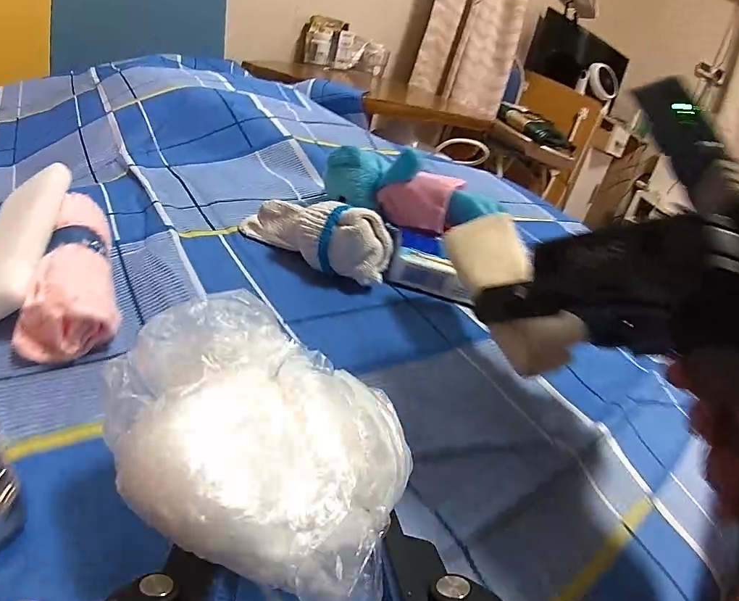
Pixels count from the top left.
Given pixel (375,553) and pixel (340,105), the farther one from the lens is pixel (340,105).
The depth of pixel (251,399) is 86 mm.
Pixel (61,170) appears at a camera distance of 213 mm.
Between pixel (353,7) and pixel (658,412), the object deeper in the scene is pixel (353,7).
